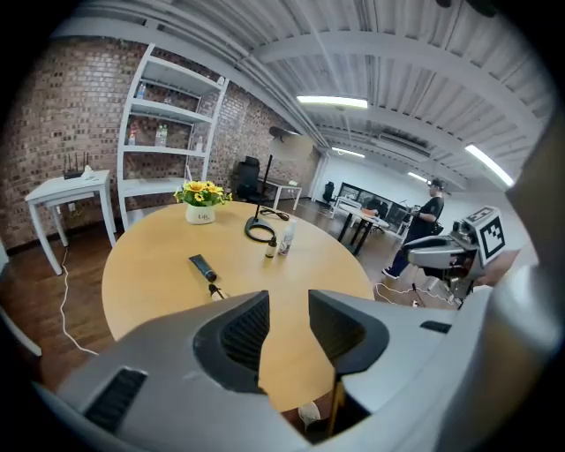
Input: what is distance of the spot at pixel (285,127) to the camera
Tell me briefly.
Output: 316 cm or so.
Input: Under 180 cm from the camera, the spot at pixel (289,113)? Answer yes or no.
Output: no
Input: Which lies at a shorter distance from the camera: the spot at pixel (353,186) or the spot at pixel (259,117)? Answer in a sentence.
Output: The spot at pixel (259,117) is closer to the camera.
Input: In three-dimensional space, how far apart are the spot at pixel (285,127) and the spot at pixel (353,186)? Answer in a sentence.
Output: That's roughly 349 cm.
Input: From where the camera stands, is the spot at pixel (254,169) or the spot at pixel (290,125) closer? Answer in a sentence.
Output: It looks like the spot at pixel (254,169) is nearer.
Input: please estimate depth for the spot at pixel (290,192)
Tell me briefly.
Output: Depth: 451 cm.
